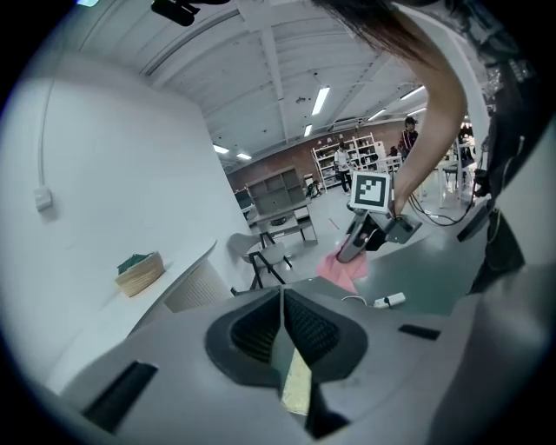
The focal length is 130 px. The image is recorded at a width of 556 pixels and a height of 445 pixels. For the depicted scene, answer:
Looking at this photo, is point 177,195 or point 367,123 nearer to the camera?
point 177,195

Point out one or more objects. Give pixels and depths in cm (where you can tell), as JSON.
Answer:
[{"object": "seat", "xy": [297, 387]}, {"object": "hanging cloth", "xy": [343, 270], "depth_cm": 26.8}]

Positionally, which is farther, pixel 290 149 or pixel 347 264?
pixel 290 149

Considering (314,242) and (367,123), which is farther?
(367,123)

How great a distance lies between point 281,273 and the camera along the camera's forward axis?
1821 millimetres

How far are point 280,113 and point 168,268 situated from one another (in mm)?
3927

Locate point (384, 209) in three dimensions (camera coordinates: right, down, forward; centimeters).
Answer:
(17.8, -2.5, 18.3)

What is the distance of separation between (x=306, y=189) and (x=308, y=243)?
3.09 m

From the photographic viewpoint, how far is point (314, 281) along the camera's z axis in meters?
1.08

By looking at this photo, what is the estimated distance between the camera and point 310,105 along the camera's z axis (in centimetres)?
272.2

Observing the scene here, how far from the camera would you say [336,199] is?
12.541ft

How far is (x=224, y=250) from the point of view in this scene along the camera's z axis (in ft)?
4.52

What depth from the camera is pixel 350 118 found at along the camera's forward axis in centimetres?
381.7

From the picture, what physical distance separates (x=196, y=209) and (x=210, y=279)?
0.88 m

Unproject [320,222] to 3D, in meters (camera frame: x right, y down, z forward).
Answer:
(0.954, -0.045, 2.879)

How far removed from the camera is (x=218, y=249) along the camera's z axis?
4.228ft

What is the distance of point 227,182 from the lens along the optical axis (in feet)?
6.16

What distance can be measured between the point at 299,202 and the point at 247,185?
3.177 ft
